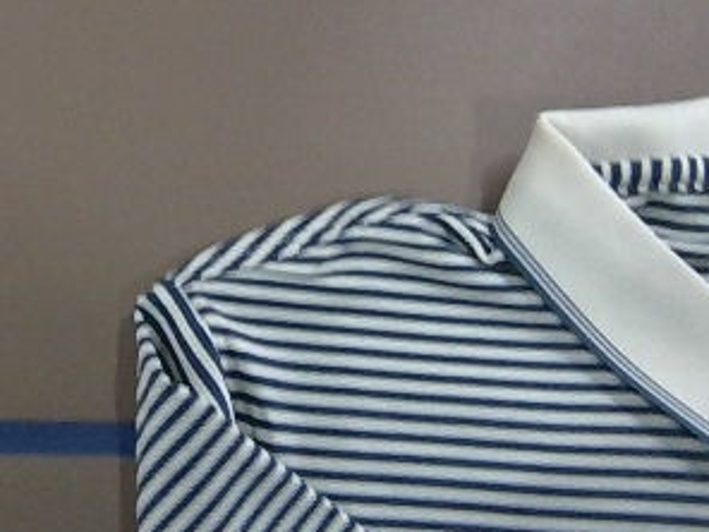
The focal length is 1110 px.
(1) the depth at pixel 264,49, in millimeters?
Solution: 374 millimeters
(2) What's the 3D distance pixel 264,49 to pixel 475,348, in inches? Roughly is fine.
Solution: 5 inches
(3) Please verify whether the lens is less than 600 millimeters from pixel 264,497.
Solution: yep
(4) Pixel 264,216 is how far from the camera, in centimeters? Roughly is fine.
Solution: 36 centimeters
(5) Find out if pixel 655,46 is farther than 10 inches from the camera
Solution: yep
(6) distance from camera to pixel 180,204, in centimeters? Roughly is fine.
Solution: 36 centimeters
